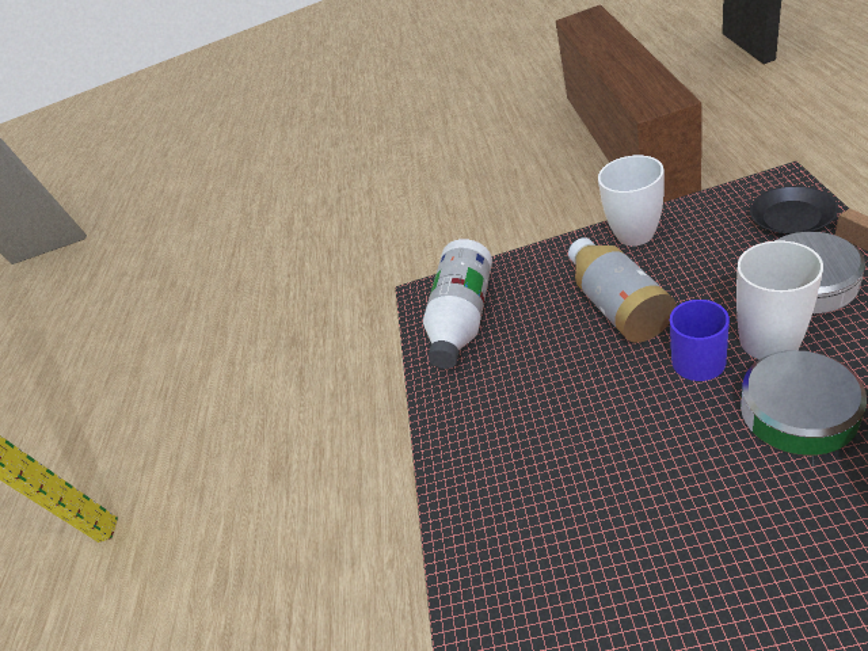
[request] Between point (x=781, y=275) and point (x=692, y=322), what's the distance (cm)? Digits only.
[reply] 8.3
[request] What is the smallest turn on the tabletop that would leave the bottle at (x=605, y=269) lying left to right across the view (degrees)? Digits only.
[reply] 70
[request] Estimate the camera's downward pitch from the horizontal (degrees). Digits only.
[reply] 43
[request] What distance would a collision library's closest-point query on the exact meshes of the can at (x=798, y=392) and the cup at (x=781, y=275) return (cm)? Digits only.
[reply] 1.0
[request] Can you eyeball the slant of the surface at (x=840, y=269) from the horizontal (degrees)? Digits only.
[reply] 0
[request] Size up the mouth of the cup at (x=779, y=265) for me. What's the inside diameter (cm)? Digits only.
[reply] 5.7
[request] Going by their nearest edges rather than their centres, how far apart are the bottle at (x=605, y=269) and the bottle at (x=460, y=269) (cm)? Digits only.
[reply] 8.9
